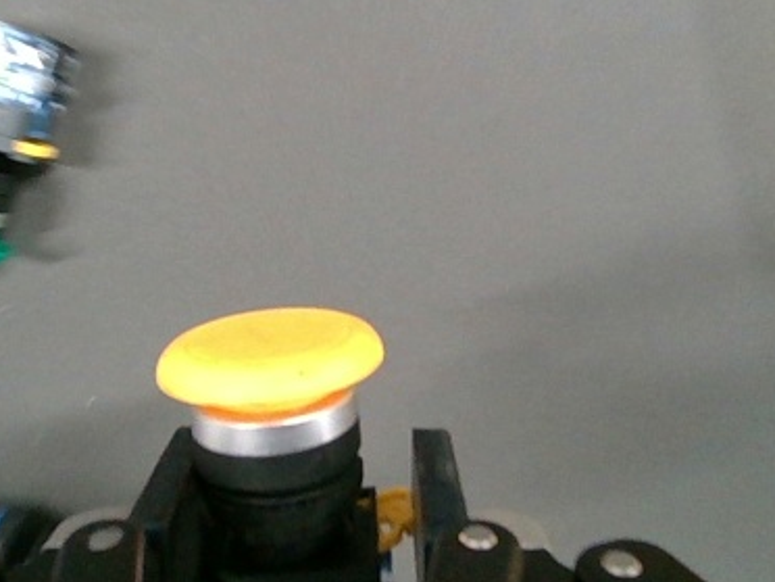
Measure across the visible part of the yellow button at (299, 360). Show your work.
Real size ~ 3.7 cm
Edges: (159, 360), (380, 360)
Size in pixels = 380 - 159 = 221 px
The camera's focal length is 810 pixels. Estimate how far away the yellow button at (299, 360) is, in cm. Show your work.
Distance = focal length * real size / size in pixels = 810 * 3.7 / 221 = 13.6 cm
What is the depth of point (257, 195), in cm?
28.8
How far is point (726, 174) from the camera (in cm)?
29.6
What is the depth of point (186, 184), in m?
0.287
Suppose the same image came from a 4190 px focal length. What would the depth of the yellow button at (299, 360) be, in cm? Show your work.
Distance = focal length * real size / size in pixels = 4190 * 3.7 / 221 = 70.1 cm
